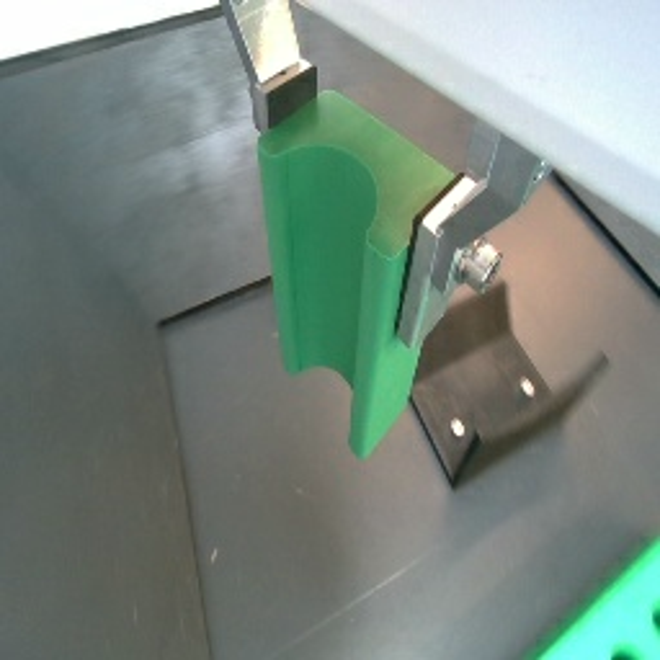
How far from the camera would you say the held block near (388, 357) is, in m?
0.153 meters
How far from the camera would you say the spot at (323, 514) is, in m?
0.328 meters
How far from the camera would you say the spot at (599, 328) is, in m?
0.407 meters
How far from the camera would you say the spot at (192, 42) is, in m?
0.400 meters
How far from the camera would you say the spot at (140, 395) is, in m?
0.344 meters
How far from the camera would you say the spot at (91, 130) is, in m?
0.380 meters
